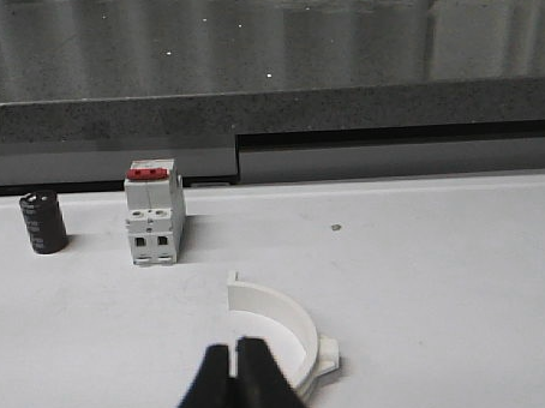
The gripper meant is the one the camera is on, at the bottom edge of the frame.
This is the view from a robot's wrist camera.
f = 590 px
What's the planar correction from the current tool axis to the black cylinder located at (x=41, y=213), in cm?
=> Move the gripper 15.6 centimeters to the left and 8.4 centimeters down.
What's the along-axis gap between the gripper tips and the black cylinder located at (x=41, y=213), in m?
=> 0.344 meters from the fingertips.
